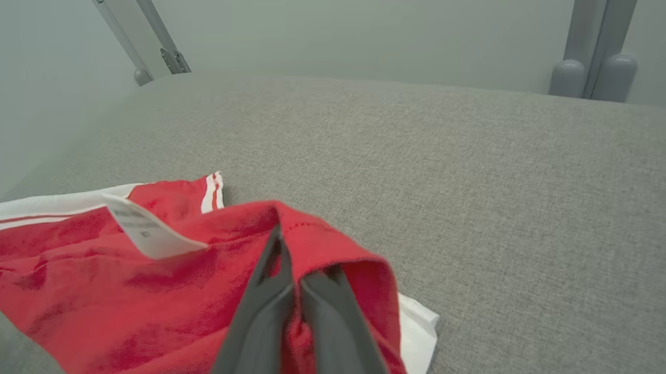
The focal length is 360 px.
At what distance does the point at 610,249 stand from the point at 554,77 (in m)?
0.45

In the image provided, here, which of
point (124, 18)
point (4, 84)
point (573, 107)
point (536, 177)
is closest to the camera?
point (536, 177)

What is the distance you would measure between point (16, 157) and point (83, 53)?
0.30 meters

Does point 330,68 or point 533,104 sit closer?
point 533,104

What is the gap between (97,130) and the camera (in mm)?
476

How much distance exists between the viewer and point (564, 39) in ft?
1.75

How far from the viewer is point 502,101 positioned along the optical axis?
325 mm

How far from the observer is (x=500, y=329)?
0.602ft

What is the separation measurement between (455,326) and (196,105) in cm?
38.7

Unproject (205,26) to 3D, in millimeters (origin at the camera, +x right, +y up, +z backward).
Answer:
(-315, 399, -872)

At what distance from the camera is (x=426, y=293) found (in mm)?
203

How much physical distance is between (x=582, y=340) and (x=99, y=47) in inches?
41.79

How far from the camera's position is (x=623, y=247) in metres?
0.20

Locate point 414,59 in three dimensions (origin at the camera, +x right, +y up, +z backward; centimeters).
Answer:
(14.1, 22.3, -66.4)

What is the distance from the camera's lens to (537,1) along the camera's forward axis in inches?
20.26

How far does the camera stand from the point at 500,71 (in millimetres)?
606

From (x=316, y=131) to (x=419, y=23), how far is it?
0.38 m

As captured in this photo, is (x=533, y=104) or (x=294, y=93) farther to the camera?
(x=294, y=93)

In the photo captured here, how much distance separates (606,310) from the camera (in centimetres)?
18.1

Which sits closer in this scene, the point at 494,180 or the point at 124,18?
the point at 494,180

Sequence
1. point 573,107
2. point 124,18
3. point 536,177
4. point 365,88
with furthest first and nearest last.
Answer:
point 124,18
point 365,88
point 573,107
point 536,177

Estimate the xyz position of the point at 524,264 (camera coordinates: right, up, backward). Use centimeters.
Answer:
(10.2, -4.2, -20.5)

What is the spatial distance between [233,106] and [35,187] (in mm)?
278
